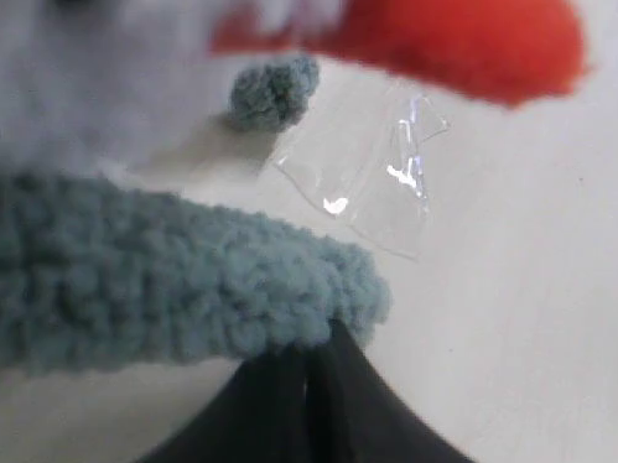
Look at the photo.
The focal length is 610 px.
Where along the depth axis is pixel (491, 196), counting from the camera, in cm? Just the number.
25
Where along the depth axis is pixel (65, 407), counting from the camera, in cm? Just the number.
15
Where along the depth axis is pixel (571, 268), counting from the camera, in cm? Just the number.
26
Where along the depth axis is pixel (611, 52), counting from the camera, in cm? Just the number.
36
Where along the depth axis is pixel (315, 125), counting from the camera, in cm? Just the number.
23
Where along the depth axis is pixel (562, 139), counting from the camera, in cm? Just the number.
30
